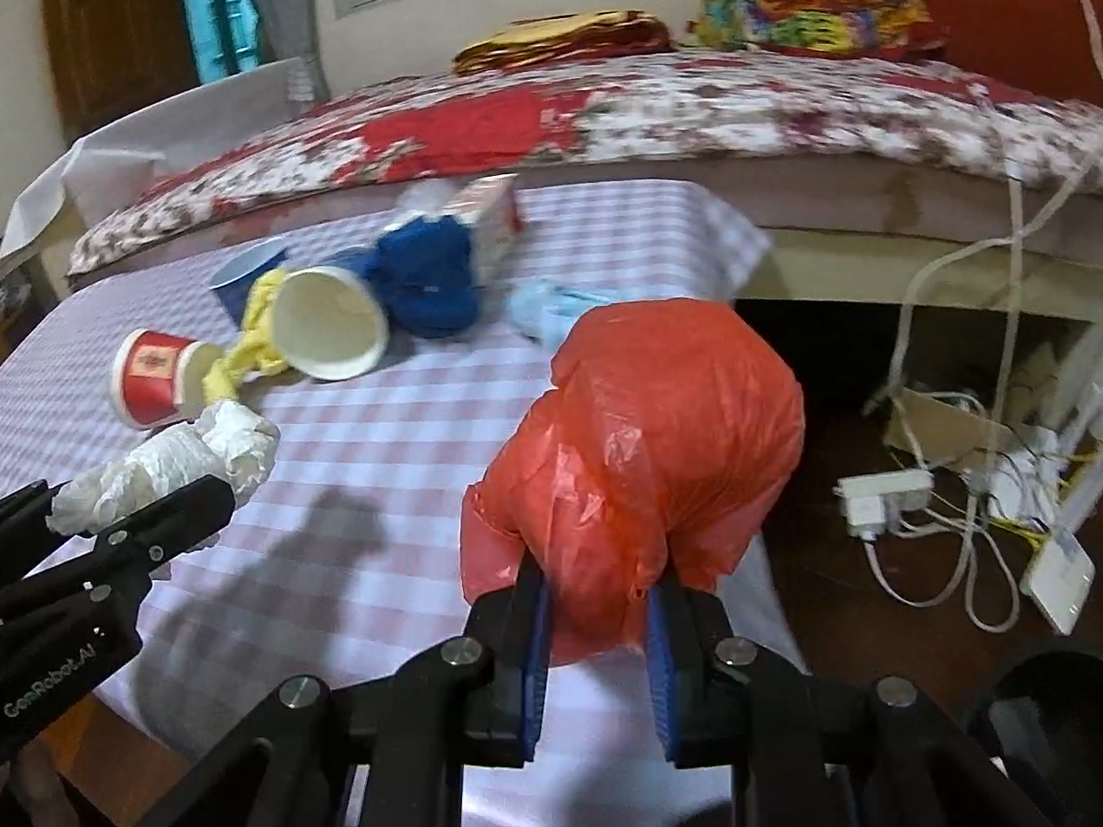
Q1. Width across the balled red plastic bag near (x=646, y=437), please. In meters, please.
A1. 0.057m wide.

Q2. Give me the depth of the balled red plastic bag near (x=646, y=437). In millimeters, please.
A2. The depth is 98mm.

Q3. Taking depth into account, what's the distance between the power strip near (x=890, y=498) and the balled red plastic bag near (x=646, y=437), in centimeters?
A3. Around 66.5cm.

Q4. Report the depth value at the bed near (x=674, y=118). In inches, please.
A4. 19.1in, roughly.

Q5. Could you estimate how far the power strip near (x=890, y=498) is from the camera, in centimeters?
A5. Its depth is about 62.6cm.

